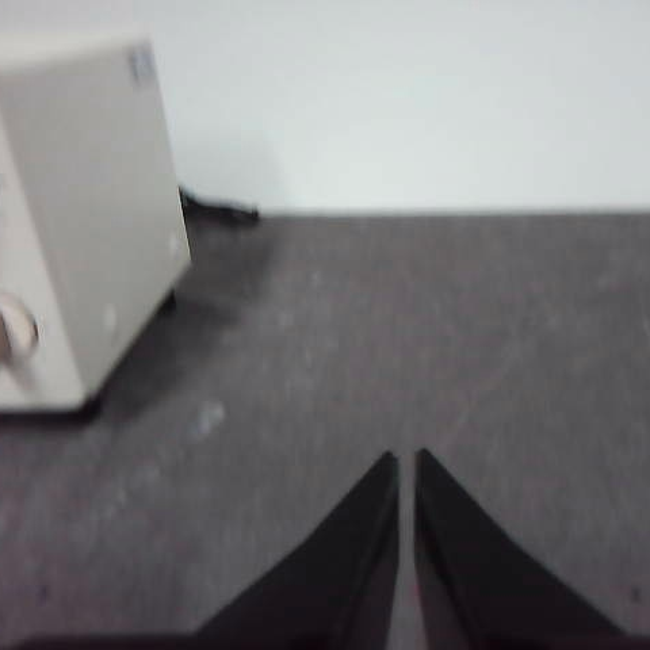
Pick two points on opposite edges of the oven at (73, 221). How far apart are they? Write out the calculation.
Physical size ≈ 18.7 cm
Edges: (71, 47), (77, 410)
Size in the image = √((77 - 71)² + (410 - 47)²) = 363 px
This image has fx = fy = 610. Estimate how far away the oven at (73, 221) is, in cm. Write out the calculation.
Depth = focal length × physical size / size in the image = 610 × 18.7 / 363 = 31.4 cm
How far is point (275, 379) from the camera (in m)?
0.403
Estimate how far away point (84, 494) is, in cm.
30.8
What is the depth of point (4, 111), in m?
0.256
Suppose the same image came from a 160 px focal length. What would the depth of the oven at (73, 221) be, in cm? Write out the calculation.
Depth = focal length × physical size / size in the image = 160 × 18.7 / 363 = 8.2 cm
